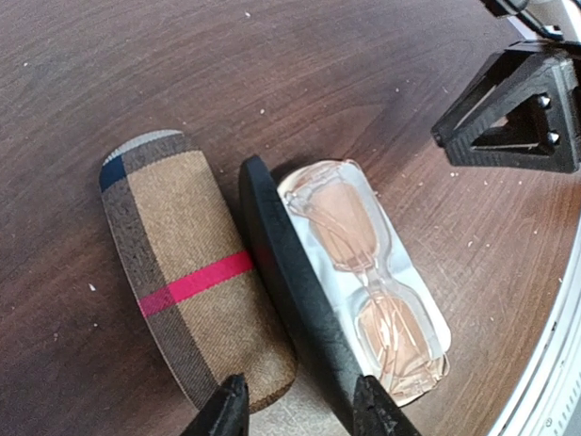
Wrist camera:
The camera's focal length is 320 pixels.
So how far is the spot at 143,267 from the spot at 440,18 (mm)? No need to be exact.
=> 442 millimeters.
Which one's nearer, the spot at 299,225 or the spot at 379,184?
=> The spot at 299,225.
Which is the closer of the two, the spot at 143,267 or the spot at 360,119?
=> The spot at 143,267.
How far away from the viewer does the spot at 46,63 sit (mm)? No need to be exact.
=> 186 millimeters.
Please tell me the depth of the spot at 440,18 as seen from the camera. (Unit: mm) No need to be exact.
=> 335 millimeters.
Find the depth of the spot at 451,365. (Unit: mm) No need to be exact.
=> 197 millimeters.
